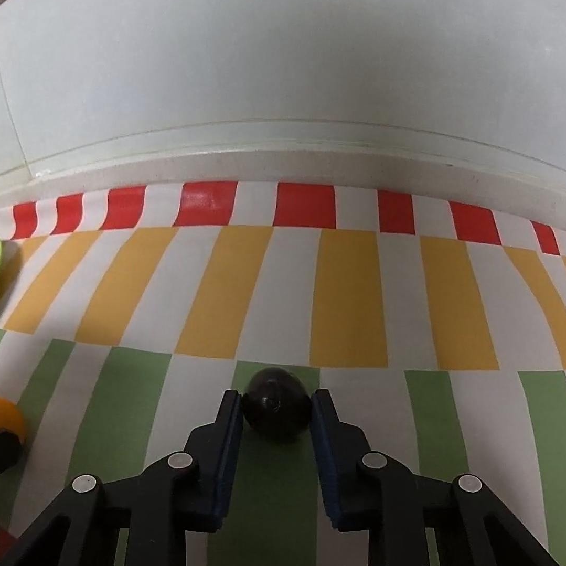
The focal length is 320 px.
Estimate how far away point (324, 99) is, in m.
0.19
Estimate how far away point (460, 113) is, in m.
0.18
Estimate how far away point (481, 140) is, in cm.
19.3
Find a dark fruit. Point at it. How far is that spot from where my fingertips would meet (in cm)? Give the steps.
Where the fingertips would meet: at (279, 401), depth ≈ 12.9 cm
Dark fruit: at (275, 402), depth ≈ 11.1 cm
Forward = object depth − fingertip depth = 11.1 − 12.9 = -1.8 cm
Right of the fingertips ≈ -0.1 cm
Down from the fingertips ≈ -0.5 cm
Distance = √(forward² + right² + down²) = √((-1.8)² + (-0.1)² + (-0.5)²) = 1.9 cm
